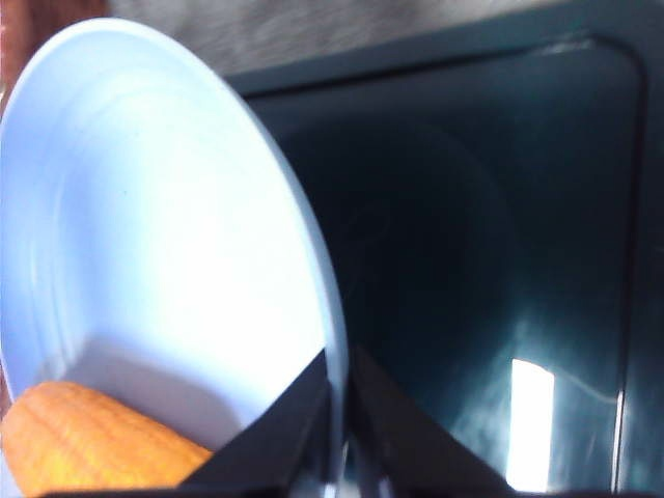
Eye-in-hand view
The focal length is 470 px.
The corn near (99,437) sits 0.17 m from the camera.
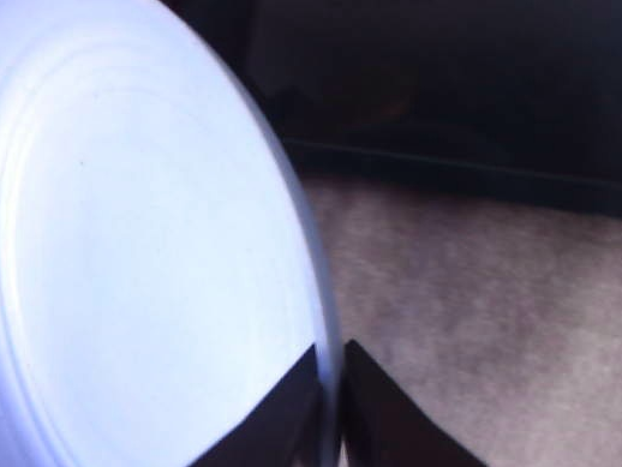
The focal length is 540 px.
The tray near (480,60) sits 0.18 m from the camera.
